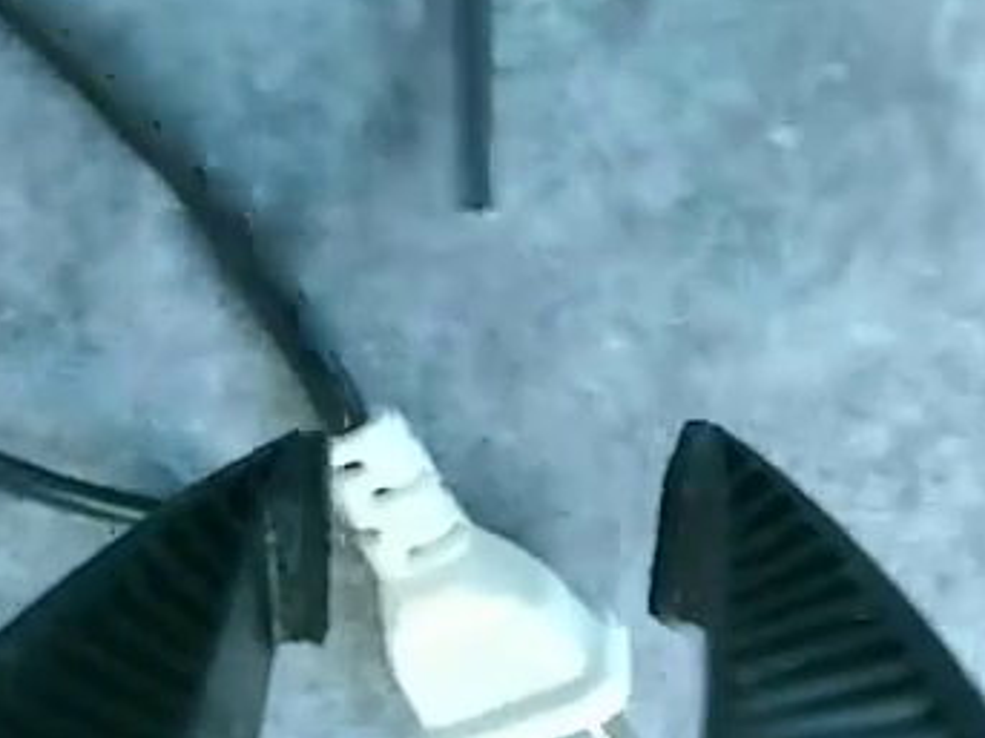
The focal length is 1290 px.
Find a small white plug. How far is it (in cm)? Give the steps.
Pixel: (509, 670)
Endpoints: (386, 647), (566, 586)
Span in the image = sqrt((566 - 386)^2 + (647 - 586)^2) = 190 px
True span: about 2.0 cm
Depth = focal length * true span / span in the image = 1290 * 2.0 / 190 = 13.6 cm
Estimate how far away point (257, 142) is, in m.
0.122
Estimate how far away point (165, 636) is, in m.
0.096
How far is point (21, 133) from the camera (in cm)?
11.9
